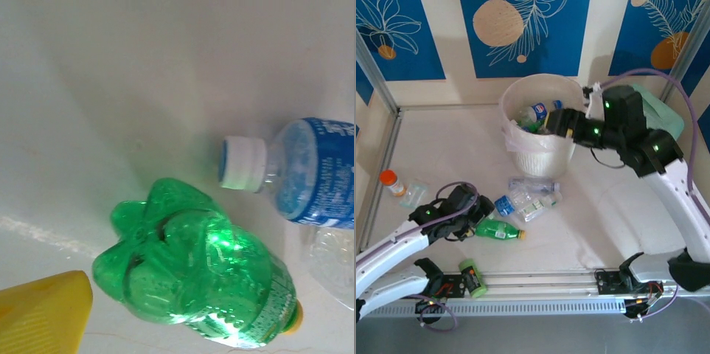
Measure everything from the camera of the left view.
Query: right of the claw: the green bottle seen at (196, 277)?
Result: no
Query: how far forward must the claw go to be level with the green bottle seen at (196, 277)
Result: 1.9 cm
